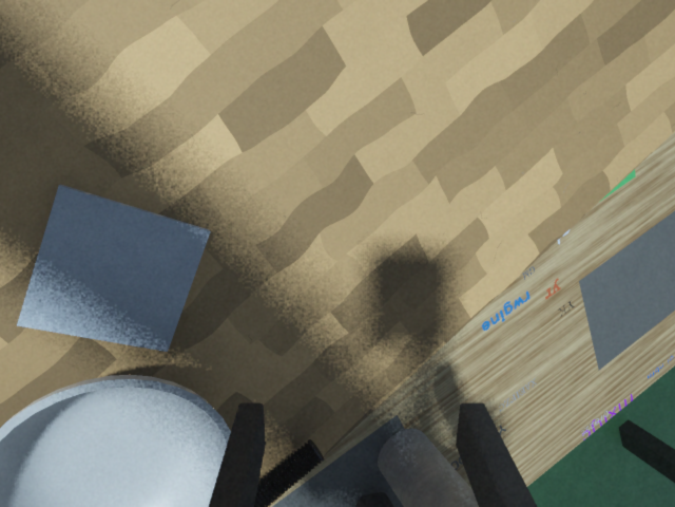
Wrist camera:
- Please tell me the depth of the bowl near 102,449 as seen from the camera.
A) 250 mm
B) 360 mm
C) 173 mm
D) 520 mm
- C
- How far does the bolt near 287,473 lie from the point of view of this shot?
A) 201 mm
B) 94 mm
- A
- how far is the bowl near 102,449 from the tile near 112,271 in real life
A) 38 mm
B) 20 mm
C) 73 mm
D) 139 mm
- C
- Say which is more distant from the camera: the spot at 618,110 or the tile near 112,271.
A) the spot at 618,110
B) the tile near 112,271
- A
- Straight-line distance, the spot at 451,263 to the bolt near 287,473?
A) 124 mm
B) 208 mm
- A
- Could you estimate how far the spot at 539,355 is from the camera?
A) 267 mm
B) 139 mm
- A
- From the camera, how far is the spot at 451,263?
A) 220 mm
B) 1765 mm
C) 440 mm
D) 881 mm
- A
